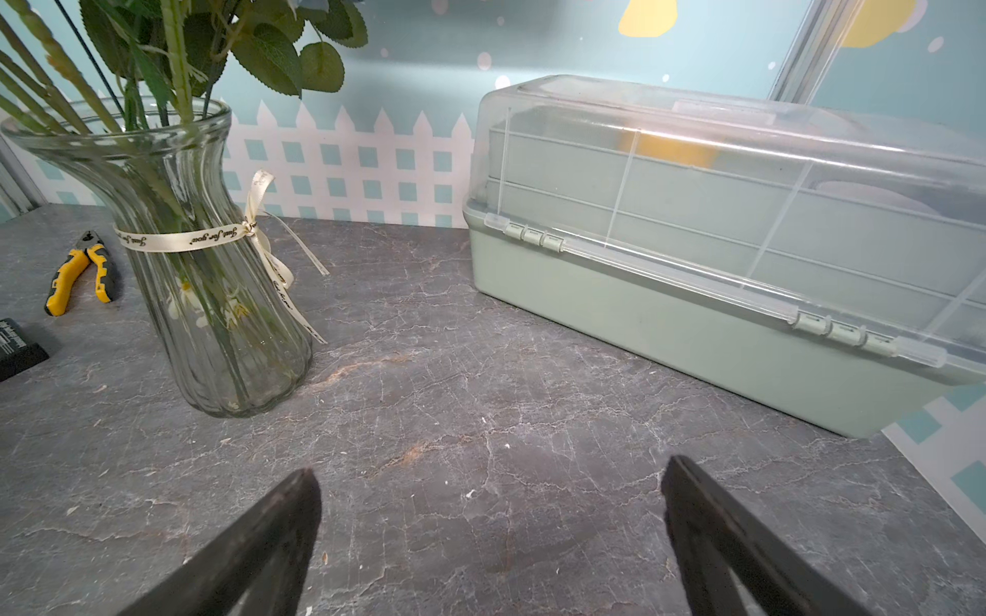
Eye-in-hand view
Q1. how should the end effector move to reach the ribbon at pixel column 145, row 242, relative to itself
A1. About 22 centimeters left, 2 centimeters up and 14 centimeters forward.

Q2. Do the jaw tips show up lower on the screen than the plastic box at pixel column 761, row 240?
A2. Yes.

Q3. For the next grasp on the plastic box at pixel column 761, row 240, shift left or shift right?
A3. I'd say right.

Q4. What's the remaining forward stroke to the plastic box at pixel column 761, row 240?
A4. The plastic box at pixel column 761, row 240 is 20 centimeters ahead.

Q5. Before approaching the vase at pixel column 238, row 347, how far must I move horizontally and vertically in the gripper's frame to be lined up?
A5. To center the vase at pixel column 238, row 347 on the tool axis, the gripper moves 19 centimeters left and 6 centimeters down.

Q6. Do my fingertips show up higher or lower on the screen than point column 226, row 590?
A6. In the photo, the fingertips appear higher than point column 226, row 590.

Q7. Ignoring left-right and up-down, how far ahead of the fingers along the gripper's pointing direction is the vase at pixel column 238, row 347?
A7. Estimated 16 centimeters.

